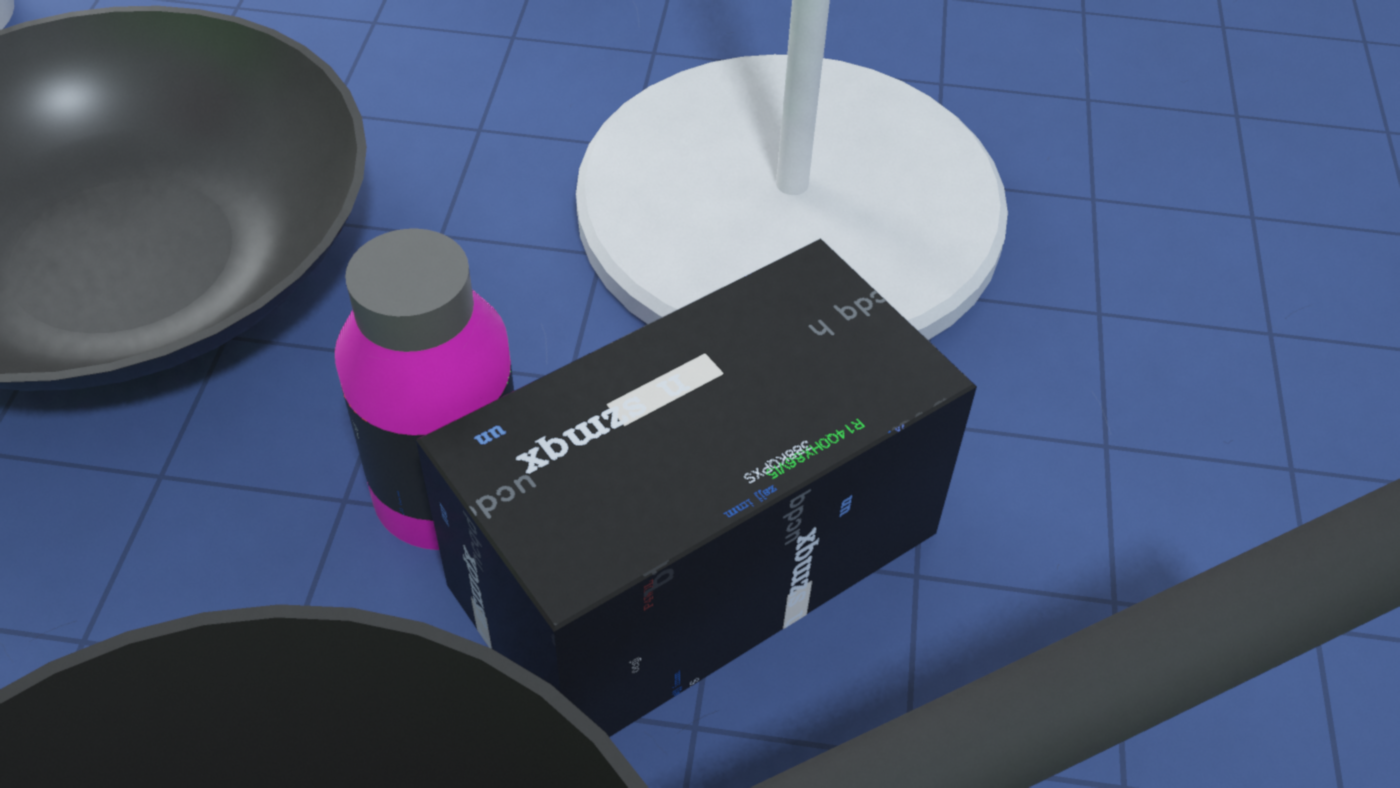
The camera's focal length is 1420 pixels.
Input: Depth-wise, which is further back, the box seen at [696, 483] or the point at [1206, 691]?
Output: box seen at [696, 483]
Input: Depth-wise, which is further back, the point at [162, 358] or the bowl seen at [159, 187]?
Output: bowl seen at [159, 187]
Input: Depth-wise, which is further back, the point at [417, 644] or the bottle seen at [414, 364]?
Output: bottle seen at [414, 364]
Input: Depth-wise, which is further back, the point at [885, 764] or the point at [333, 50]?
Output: point at [333, 50]
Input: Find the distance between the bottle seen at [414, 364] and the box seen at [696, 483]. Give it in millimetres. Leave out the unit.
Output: 77
